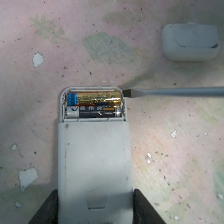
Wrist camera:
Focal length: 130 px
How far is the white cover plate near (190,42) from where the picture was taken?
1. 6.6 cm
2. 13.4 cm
2.
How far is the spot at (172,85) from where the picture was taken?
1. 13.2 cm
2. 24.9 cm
1.
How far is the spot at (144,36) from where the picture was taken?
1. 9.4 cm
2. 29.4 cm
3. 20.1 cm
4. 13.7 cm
4.
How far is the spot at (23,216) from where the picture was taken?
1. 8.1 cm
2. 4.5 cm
1.
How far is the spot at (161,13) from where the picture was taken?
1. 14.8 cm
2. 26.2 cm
1.
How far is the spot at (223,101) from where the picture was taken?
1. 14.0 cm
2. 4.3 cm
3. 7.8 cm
1.
